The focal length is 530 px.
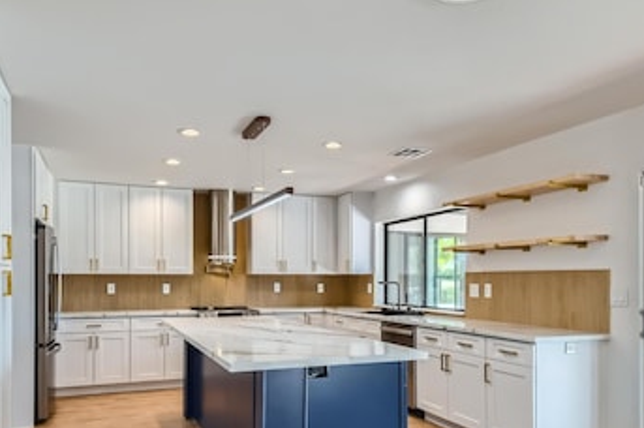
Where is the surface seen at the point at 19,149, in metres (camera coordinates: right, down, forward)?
(-2.51, -0.52, 4.34)

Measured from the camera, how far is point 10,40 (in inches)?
102

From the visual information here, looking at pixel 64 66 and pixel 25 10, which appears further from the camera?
pixel 64 66

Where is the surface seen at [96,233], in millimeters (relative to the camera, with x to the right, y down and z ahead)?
(-2623, 246, 6007)

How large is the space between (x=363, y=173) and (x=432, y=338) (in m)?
2.09

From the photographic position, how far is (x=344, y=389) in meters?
2.72

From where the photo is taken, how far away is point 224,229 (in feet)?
21.3

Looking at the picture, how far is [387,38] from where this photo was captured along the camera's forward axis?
266 centimetres

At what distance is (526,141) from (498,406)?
2.20 meters

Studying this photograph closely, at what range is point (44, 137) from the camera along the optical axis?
4.26 meters

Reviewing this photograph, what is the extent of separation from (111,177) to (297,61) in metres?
3.71

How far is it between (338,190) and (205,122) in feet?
10.5

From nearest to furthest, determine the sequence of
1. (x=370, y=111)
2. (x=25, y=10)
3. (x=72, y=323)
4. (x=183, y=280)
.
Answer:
(x=25, y=10) < (x=370, y=111) < (x=72, y=323) < (x=183, y=280)

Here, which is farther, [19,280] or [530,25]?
[19,280]

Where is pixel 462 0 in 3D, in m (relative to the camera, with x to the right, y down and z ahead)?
(0.56, -0.84, 2.29)

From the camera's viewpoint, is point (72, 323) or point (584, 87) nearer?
point (584, 87)

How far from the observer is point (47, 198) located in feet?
16.4

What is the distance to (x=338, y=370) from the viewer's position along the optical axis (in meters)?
2.72

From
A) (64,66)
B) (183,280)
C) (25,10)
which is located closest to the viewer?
(25,10)

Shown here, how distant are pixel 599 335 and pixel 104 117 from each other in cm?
381

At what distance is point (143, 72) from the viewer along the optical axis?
3.01 metres

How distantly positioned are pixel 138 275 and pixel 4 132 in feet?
12.1

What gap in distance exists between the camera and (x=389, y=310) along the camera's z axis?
19.6 ft
